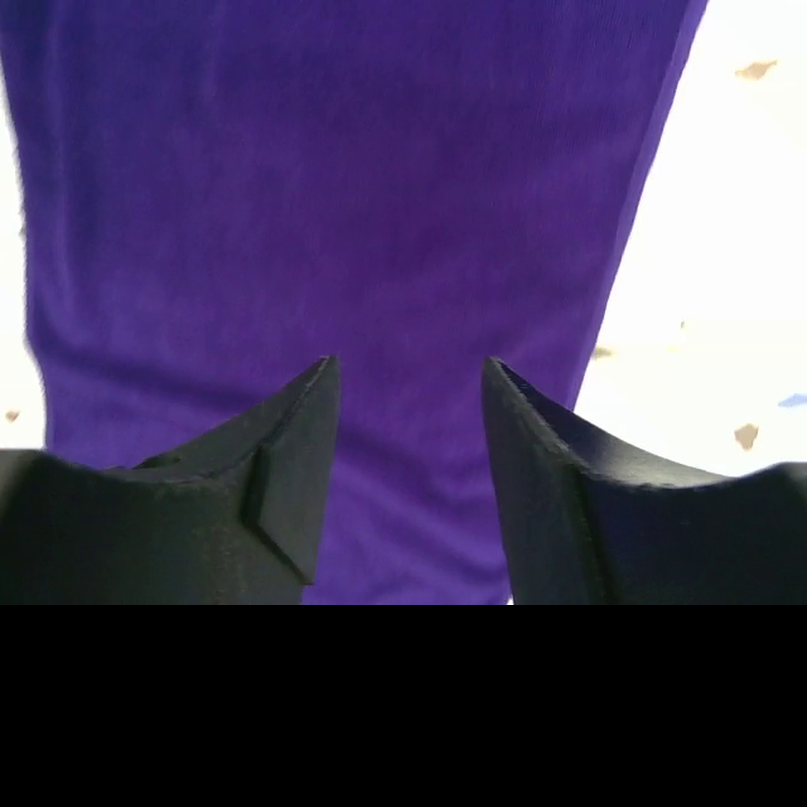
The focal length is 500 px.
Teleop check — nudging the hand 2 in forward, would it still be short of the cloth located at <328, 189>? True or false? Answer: true
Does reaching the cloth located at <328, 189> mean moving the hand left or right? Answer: left
